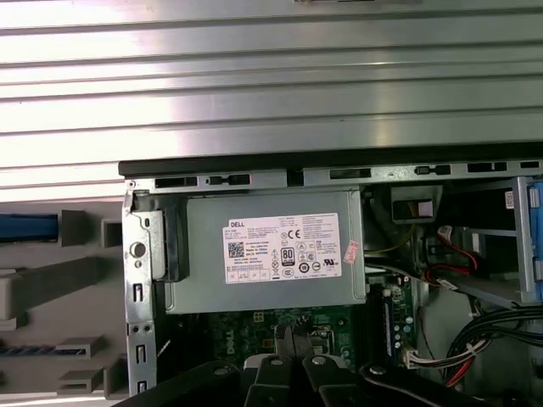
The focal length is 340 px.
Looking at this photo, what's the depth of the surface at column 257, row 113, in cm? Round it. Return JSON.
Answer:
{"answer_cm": 39}
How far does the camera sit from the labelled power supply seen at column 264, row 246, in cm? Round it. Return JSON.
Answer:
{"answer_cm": 22}
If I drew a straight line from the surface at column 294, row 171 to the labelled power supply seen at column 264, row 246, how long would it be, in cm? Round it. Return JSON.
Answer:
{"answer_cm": 5}
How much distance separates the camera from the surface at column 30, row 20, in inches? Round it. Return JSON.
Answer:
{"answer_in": 15}
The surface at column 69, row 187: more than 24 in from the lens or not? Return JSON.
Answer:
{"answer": false}
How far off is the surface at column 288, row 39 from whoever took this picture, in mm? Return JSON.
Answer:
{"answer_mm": 388}
